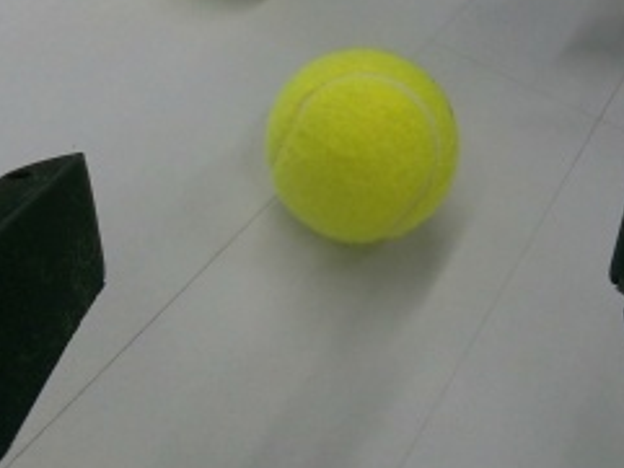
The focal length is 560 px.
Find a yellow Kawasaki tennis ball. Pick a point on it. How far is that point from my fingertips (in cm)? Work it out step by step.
Where the fingertips would meet: pixel (345, 203), depth ≈ 10.8 cm
Yellow Kawasaki tennis ball: pixel (361, 120), depth ≈ 16.6 cm
Ahead = object depth − fingertip depth = 16.6 − 10.8 = 5.8 cm
Right of the fingertips ≈ 0.7 cm
Down from the fingertips ≈ -2.7 cm
Straight-line distance = √(ahead² + right² + down²) = √(5.8² + 0.7² + (-2.7)²) = 6.4 cm
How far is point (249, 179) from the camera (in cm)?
22.7
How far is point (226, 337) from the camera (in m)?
0.185
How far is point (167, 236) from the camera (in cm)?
20.7
